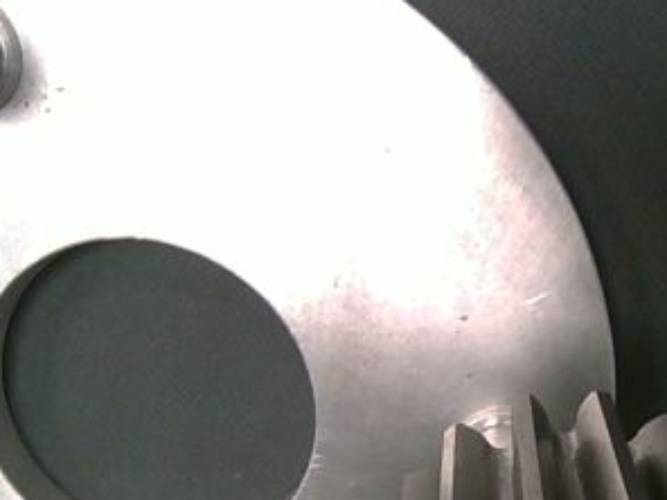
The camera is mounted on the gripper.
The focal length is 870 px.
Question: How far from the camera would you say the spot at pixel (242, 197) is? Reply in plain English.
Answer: It's 120 mm away.

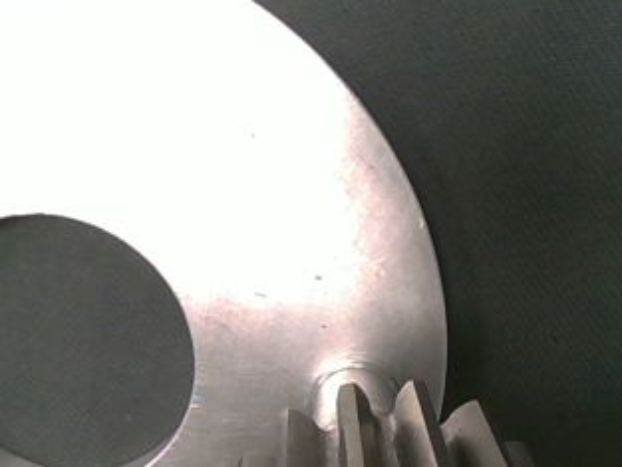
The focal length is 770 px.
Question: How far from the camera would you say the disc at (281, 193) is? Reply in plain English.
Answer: It's 125 mm away.

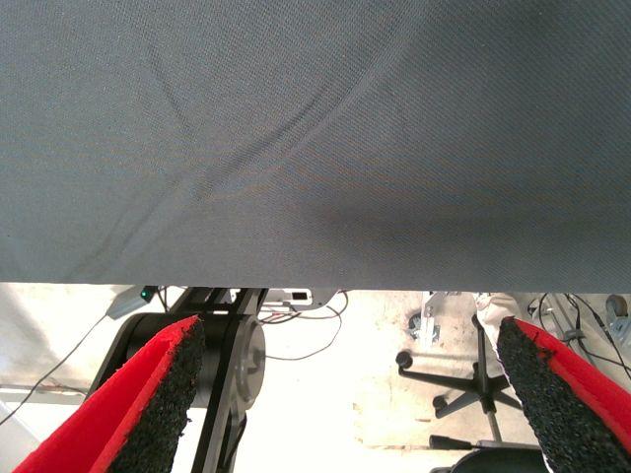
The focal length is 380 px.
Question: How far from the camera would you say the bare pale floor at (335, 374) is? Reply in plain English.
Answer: It's 1690 mm away.

